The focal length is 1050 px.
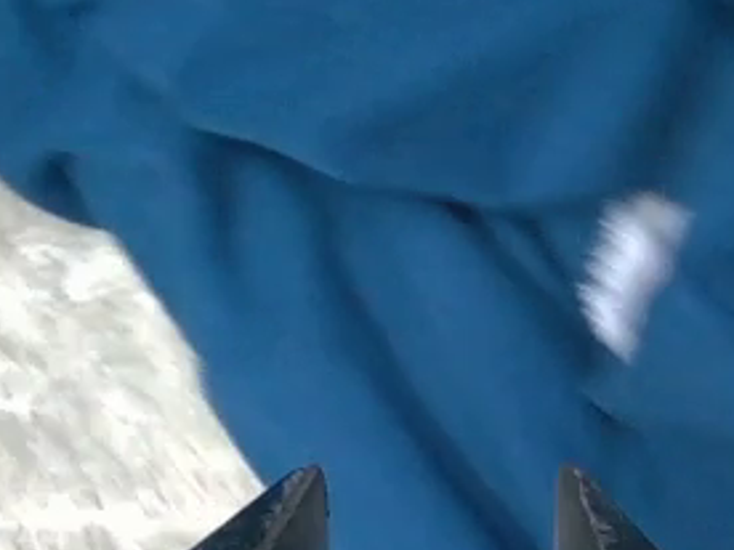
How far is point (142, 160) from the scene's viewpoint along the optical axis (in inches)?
10.69

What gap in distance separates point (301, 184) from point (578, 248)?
73 millimetres

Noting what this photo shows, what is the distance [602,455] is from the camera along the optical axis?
10.59 inches

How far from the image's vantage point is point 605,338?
0.266 m

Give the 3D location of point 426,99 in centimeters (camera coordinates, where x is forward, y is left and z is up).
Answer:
(26.2, -1.5, 4.3)

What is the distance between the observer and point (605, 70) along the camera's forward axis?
27.2 centimetres

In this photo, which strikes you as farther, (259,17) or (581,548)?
(259,17)

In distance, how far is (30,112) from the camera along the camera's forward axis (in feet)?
0.923

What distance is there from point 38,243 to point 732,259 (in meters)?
0.197

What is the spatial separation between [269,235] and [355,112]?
38mm

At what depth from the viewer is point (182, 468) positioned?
1.035 ft

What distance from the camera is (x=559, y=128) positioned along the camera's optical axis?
27.1 centimetres

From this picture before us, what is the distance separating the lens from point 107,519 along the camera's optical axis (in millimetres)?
323

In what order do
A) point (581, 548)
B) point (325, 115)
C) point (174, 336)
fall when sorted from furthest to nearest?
point (174, 336) → point (325, 115) → point (581, 548)

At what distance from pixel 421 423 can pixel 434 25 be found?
0.331 ft

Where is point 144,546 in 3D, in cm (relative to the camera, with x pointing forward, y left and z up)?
(32.1, 6.7, -8.3)

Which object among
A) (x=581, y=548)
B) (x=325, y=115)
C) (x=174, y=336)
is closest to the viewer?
(x=581, y=548)

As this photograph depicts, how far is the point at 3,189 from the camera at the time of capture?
1.043ft

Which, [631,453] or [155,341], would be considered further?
[155,341]

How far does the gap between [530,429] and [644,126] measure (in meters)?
0.084

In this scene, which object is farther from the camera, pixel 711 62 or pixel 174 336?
pixel 174 336

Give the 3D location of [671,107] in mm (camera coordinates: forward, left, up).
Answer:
(265, -78, 43)

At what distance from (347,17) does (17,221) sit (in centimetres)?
12.0
